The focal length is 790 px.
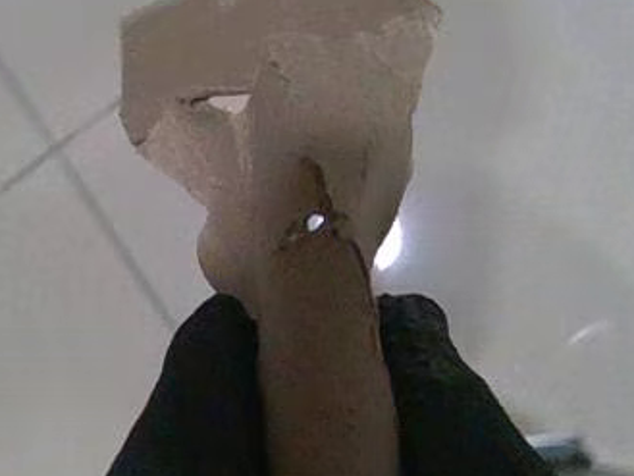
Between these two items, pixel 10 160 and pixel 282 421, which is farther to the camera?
pixel 10 160

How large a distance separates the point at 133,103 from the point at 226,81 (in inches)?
0.72

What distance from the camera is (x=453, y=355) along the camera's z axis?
0.08m

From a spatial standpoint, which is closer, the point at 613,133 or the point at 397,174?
the point at 397,174

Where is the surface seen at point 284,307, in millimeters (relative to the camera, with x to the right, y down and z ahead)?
(-3, 7, 79)

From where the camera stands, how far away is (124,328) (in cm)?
54.8

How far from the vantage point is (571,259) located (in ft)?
1.84

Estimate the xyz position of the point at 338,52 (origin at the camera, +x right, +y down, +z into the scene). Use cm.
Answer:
(0.2, -2.3, 10.3)

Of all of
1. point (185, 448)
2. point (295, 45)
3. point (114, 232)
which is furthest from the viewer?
point (114, 232)

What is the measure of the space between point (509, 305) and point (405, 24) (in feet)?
1.55

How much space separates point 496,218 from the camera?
558 mm

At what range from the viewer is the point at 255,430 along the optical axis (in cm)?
7.1

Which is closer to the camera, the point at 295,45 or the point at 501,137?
the point at 295,45

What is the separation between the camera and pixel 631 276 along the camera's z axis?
0.56 meters

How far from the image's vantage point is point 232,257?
3.94 inches

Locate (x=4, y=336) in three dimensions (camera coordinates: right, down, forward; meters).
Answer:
(-0.230, 0.072, 0.556)

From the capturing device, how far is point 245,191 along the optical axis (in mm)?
97

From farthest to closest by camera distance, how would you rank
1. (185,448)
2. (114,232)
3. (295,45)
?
(114,232) > (295,45) > (185,448)

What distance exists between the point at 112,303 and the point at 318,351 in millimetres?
500

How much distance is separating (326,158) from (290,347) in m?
0.03

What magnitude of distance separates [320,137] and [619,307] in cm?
51.8

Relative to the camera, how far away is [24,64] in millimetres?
561
